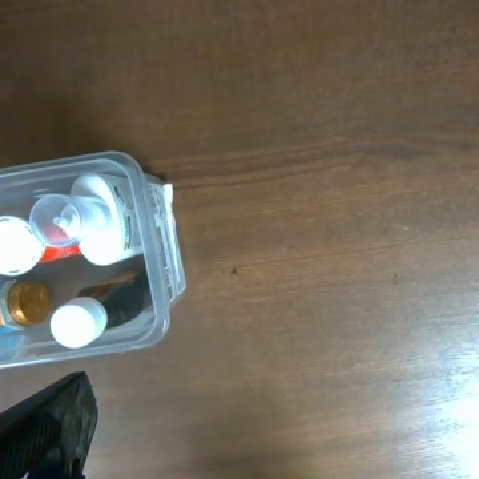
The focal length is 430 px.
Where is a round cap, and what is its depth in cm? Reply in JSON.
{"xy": [77, 321], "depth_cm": 27.5}
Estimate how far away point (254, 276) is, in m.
0.39
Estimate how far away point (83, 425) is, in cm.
9.2
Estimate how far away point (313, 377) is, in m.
0.39
